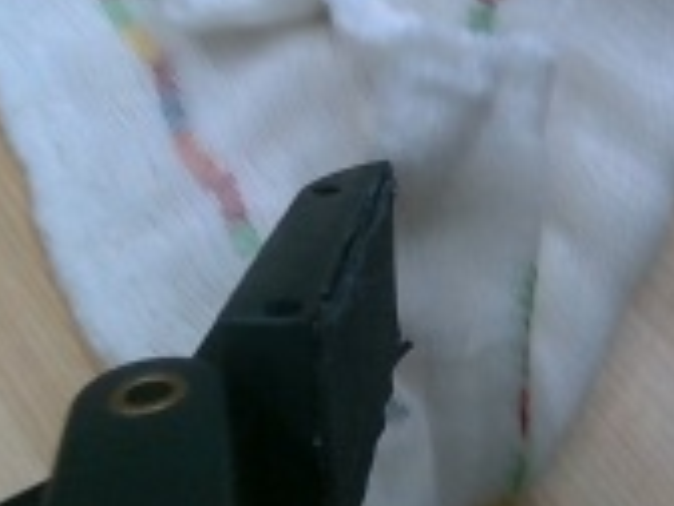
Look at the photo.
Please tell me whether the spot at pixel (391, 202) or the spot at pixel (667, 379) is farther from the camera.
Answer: I think the spot at pixel (667, 379).
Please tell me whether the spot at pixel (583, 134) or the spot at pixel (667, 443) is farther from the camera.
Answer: I think the spot at pixel (667, 443).
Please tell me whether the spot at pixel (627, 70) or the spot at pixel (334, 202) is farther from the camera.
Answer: I think the spot at pixel (627, 70).
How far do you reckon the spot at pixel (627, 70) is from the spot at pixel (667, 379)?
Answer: Approximately 5.9 centimeters.
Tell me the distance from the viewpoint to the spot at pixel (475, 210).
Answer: The depth is 11.8 centimeters.
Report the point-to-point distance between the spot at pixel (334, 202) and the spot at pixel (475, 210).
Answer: ~3.0 centimeters
